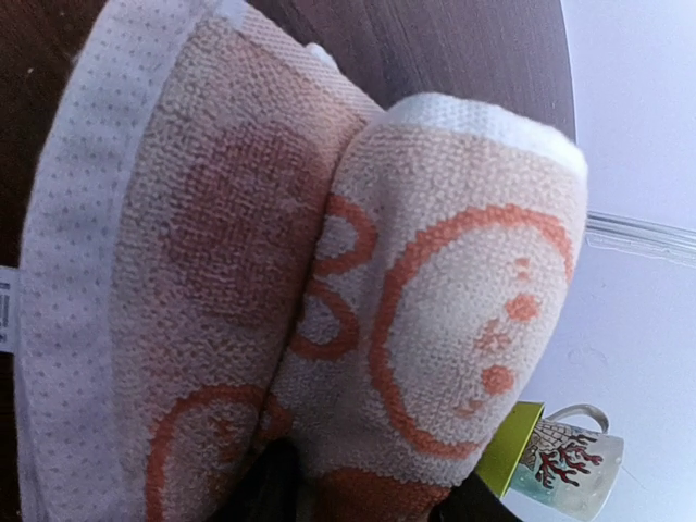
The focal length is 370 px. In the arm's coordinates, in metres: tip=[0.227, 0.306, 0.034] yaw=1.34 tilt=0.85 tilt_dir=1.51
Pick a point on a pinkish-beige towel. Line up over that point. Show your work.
Pinkish-beige towel: pixel (266, 258)
Spot straight below the gripper: (333, 440)
Gap right in the image ≈ -0.014 m
Gap up in the image ≈ 0.058 m
Image right, in the arm's axes = (cos(yaw), sin(yaw)) = (cos(1.34), sin(1.34)) = (0.229, 0.973)
Image up, in the arm's axes = (-sin(yaw), cos(yaw)) = (-0.973, 0.229)
Move = gap right · image right + gap up · image up = -0.014 · (0.229, 0.973) + 0.058 · (-0.973, 0.229) = (-0.060, 0.000) m
New position = tip + move = (0.227, 0.306) + (-0.060, 0.000) = (0.167, 0.306) m
Distance to move = √((-0.060)² + 0.000²) = 0.060 m
Lined up to begin with (within 0.02 m)? 0.060 ≥ 0.02, so no
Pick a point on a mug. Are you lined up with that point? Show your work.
Mug: pixel (569, 467)
Spot straight below the gripper: (333, 440)
Gap right in the image ≈ 0.219 m
Gap up in the image ≈ -0.181 m
Image right, in the arm's axes = (cos(yaw), sin(yaw)) = (cos(1.34), sin(1.34)) = (0.229, 0.973)
Image up, in the arm's axes = (-sin(yaw), cos(yaw)) = (-0.973, 0.229)
Move = gap right · image right + gap up · image up = 0.219 · (0.229, 0.973) + (-0.181) · (-0.973, 0.229) = (0.226, 0.172) m
New position = tip + move = (0.227, 0.306) + (0.226, 0.172) = (0.453, 0.478) m
Distance to move = √(0.226² + 0.172²) = 0.284 m
Lined up (within 0.02 m)? 0.284 ≥ 0.02, so no
